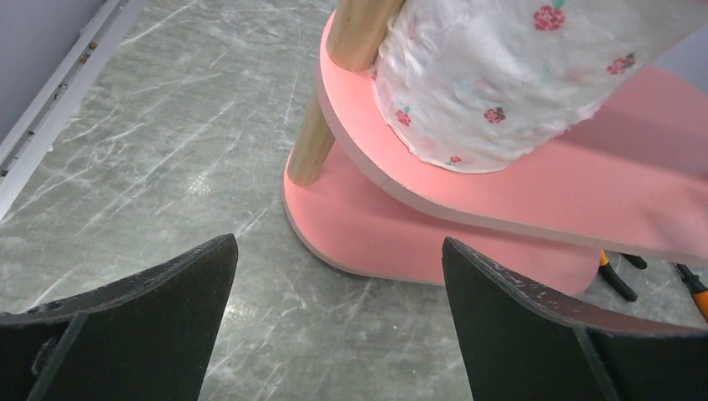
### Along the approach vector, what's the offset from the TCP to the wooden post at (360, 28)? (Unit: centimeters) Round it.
11

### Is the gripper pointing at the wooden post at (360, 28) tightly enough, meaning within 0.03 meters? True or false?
False

